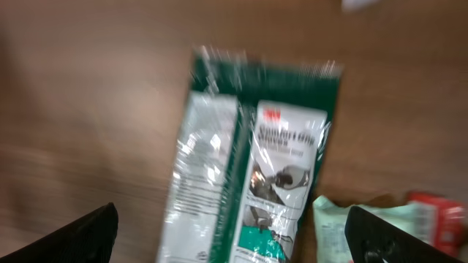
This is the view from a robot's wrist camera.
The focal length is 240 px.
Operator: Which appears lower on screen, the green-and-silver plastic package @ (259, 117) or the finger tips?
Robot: The finger tips
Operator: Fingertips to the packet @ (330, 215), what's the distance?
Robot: Approx. 13.2 centimeters
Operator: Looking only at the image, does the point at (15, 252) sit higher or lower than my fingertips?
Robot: Lower
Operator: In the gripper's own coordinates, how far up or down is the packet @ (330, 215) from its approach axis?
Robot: Down 7.2 centimeters
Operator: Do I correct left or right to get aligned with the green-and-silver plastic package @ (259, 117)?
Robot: Right
